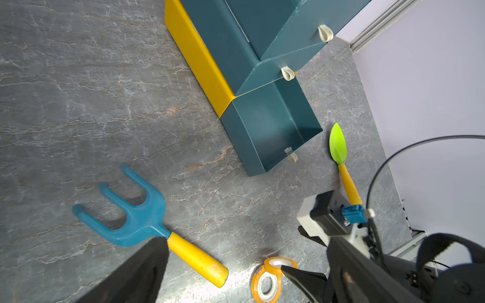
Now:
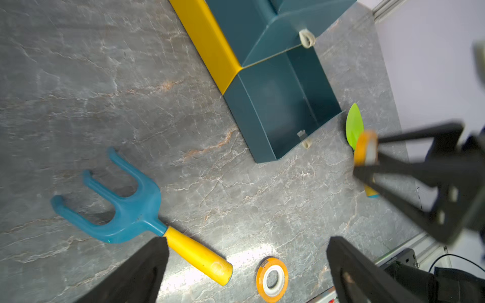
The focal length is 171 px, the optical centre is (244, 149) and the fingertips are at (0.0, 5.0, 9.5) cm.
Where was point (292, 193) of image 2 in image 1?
[282, 204]
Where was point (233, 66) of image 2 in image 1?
[228, 95]
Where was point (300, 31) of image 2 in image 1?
[282, 68]
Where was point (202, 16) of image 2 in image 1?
[203, 57]
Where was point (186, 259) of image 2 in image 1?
[186, 262]
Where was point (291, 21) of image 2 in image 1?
[274, 62]
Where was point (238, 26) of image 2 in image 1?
[232, 66]
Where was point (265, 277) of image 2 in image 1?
[259, 283]
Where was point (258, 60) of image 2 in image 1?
[248, 91]
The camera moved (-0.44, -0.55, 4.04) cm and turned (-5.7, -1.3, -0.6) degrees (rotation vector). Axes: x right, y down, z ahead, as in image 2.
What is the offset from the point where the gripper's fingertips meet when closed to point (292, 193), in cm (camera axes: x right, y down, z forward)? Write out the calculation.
Same point in image 1: (282, 204)
Lens distortion: small
With the camera's turn undone = (282, 204) rotated by (5.7, 1.3, 0.6) degrees = (285, 186)
Shift in x = 285 - 292 = -7 px, too small to triangulate
Depth by eye: about 31.1 cm
Right of the camera: about 8.7 cm
Down from the camera: about 7.6 cm
Offset = (right, down, depth) - fingertips = (8.7, 7.6, 31.1) - (0.0, 5.0, 9.5) = (8.7, 2.6, 21.6) cm
Would the fingertips close on that exact spot? no
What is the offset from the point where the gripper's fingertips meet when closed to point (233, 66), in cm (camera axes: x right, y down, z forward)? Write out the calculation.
Same point in image 1: (228, 95)
Lens distortion: small, but non-square pixels can throw off triangulation
Depth by eye: about 21.9 cm
Right of the camera: about -1.4 cm
Down from the camera: about -10.0 cm
Offset = (right, down, depth) - fingertips = (-1.4, -10.0, 21.9) - (0.0, 5.0, 9.5) = (-1.4, -15.0, 12.4) cm
Would the fingertips close on that exact spot? no
